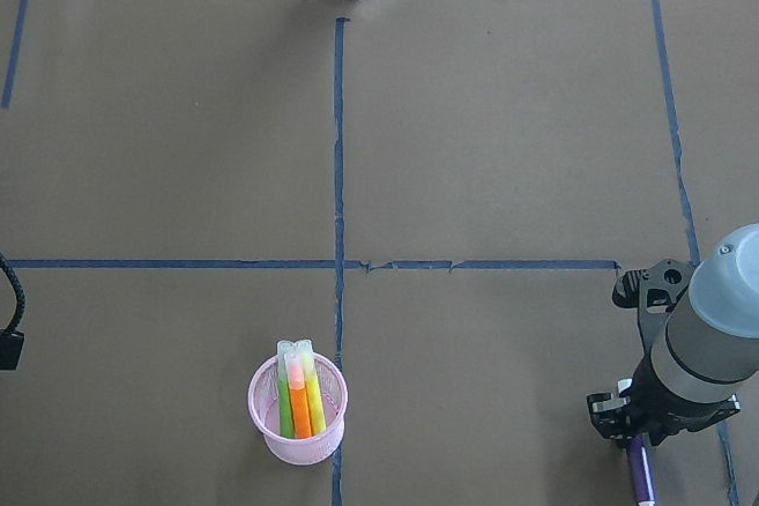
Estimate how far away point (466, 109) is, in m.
0.975
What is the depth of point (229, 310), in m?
0.879
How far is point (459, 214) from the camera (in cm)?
92.6
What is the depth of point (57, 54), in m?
0.986
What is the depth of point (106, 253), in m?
0.900
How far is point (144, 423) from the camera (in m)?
0.829
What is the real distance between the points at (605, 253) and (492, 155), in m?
0.176
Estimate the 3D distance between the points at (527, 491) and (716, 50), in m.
0.622
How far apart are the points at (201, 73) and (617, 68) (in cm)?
51.1
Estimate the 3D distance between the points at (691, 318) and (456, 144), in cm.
46.2
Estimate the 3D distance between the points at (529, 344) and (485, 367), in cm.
5.5
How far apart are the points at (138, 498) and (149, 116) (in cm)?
46.4
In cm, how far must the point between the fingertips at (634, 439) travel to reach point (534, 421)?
10.2
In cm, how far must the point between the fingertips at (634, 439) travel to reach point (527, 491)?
12.4
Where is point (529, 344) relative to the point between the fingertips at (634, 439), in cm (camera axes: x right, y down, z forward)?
-9.9, -9.7, 4.0
